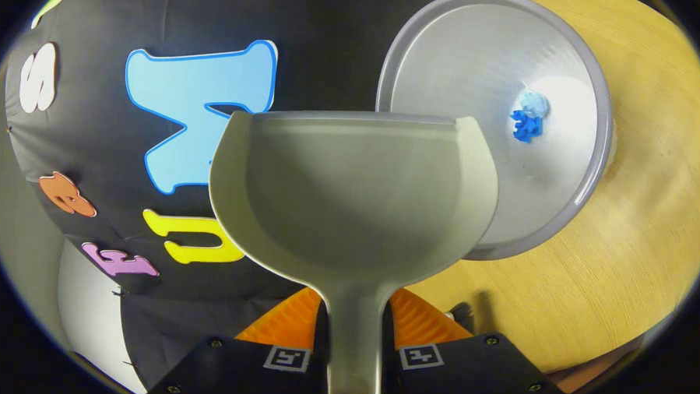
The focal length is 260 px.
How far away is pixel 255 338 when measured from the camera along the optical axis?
0.08 meters

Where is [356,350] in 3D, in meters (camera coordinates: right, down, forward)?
(0.003, 0.076, 0.089)

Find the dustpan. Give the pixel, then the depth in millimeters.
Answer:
(353,188), 151 millimeters

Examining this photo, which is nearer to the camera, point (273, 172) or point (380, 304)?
point (380, 304)

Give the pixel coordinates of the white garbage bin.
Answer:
[579,121]

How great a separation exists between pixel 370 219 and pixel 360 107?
31.6 cm

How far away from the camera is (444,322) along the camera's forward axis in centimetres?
9.4

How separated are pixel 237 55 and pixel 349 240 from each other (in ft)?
1.18

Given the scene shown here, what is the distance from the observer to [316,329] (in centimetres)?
9.3

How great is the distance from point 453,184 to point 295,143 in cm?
10.6

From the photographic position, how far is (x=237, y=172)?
14.2 centimetres

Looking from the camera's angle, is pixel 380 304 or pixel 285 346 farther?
pixel 380 304

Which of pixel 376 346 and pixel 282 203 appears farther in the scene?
pixel 282 203

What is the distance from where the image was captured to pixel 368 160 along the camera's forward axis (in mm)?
151

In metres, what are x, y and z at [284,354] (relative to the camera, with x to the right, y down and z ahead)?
(-0.023, 0.064, 0.070)

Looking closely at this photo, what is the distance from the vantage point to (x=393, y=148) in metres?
0.15

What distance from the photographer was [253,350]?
0.07 metres

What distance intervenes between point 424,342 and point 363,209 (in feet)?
0.31

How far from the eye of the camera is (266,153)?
5.90 inches
